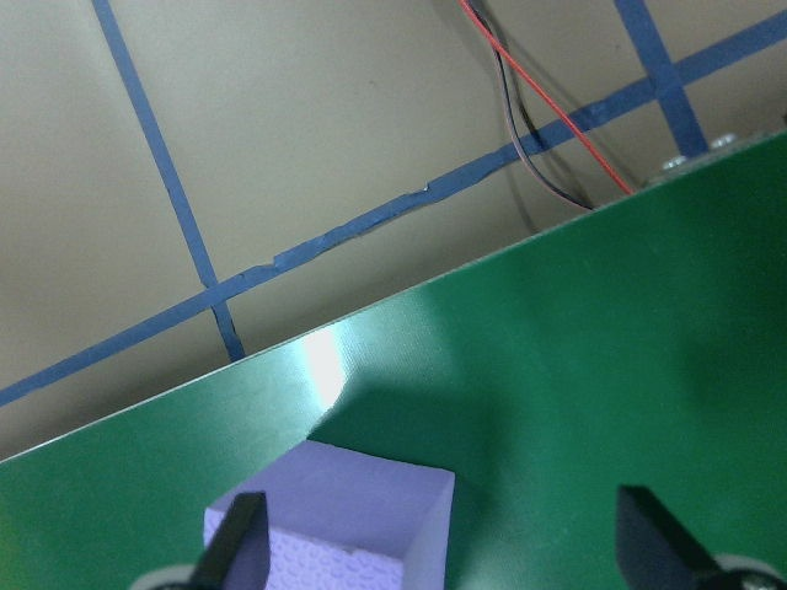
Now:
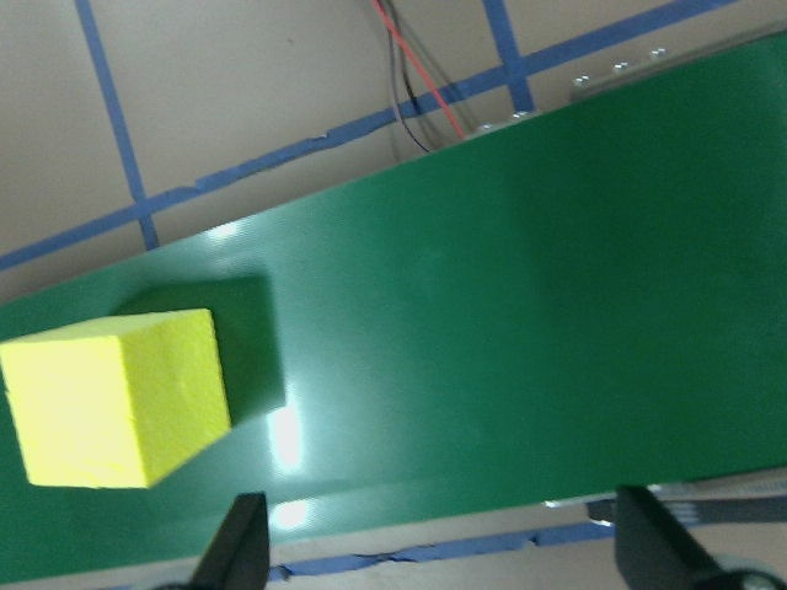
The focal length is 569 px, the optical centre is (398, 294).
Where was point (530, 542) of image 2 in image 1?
out of view
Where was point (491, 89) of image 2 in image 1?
[636, 107]
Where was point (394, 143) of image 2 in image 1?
[515, 189]
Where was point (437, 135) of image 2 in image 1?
[568, 172]
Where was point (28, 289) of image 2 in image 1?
[95, 396]
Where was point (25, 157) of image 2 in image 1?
[78, 250]
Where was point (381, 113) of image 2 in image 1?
[495, 154]
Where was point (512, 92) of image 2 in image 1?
[665, 108]
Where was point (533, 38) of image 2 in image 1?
[686, 38]
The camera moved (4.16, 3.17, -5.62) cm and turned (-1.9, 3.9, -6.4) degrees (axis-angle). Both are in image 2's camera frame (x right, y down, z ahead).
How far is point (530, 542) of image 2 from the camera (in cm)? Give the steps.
In image 1: out of view, so can't triangulate
Estimated depth ≈ 30.8 cm
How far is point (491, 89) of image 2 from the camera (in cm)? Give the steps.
In image 1: (636, 107)
Lens distortion: small
Without the rotation = (636, 107) rotated by (1.9, -3.9, 6.4) degrees = (614, 116)
Shift in x = 614 - 491 = 123 px
Pixels from centre = 614 - 398 = 216 px
Depth = (focal length * move right - pixels from centre * move ahead) / shift = (569 * 4.16 - 216 * (-5.62)) / 123 = (2367.04 - (-1213.92)) / 123 = 3580.96 / 123 = 29.1 cm
